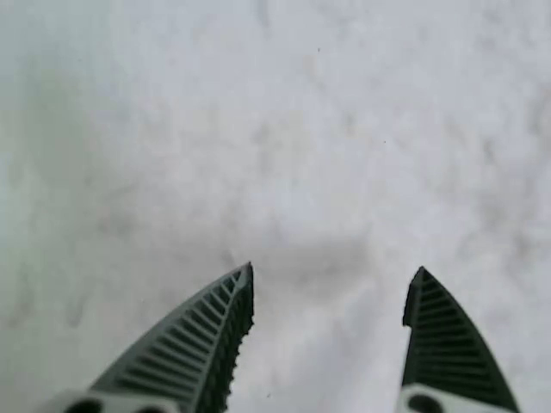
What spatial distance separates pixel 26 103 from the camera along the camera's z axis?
5.45 inches

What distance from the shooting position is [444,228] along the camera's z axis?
0.405 feet

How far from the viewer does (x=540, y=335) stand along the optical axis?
4.84 inches

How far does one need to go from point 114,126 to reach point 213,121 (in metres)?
0.035

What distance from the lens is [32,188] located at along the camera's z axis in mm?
140

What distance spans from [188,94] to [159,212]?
41 millimetres

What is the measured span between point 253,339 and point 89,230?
69 millimetres

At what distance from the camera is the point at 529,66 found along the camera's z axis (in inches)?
4.60

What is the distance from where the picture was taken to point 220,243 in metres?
0.133

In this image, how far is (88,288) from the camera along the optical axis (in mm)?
140

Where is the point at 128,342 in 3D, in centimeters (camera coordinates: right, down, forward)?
(-4.8, 4.9, 13.8)

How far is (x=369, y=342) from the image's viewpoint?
12.9 cm

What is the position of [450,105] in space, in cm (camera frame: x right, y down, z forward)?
(5.6, -3.0, 12.1)

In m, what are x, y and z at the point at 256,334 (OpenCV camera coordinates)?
(-0.003, 0.045, 0.133)

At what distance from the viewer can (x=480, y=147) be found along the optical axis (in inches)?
4.74

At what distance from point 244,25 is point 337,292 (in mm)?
92

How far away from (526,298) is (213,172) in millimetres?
107

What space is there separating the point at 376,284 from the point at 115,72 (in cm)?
11.2
